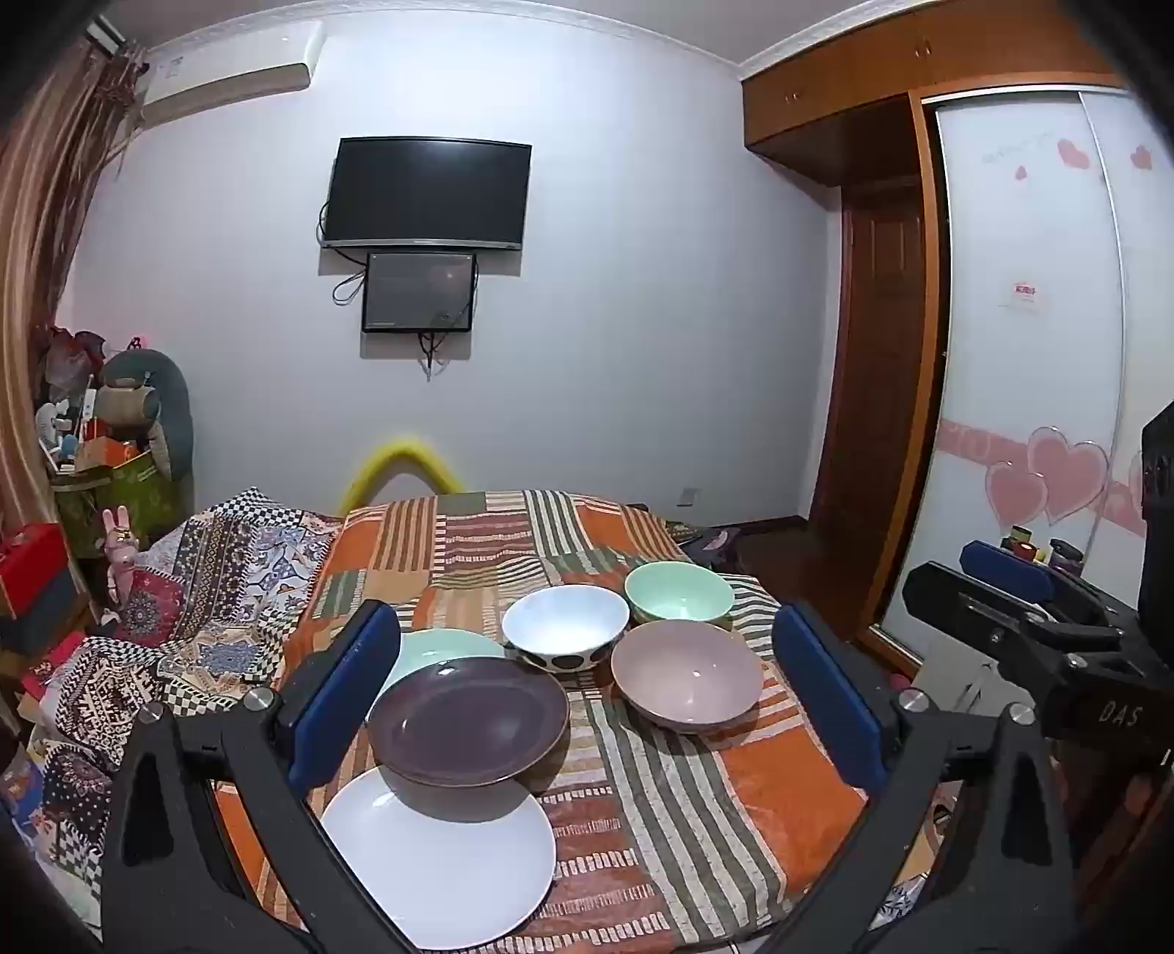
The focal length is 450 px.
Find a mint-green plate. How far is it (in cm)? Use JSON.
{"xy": [441, 646], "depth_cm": 48.9}
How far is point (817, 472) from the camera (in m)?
2.339
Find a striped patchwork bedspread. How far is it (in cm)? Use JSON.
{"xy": [661, 808], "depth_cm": 30.8}
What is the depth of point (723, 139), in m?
1.672
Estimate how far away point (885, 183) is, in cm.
159.2
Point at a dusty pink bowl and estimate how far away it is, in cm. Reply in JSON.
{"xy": [687, 683], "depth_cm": 45.7}
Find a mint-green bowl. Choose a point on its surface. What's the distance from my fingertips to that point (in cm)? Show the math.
Where the fingertips would meet: at (587, 591), depth ≈ 13.1 cm
Mint-green bowl: at (679, 593), depth ≈ 60.9 cm
Ahead = object depth - fingertip depth = 60.9 - 13.1 = 47.8 cm
Right of the fingertips ≈ 12.8 cm
Down from the fingertips ≈ 13.2 cm
Total distance = √(ahead² + right² + down²) = √(47.8² + 12.8² + 13.2²) = 51.2 cm
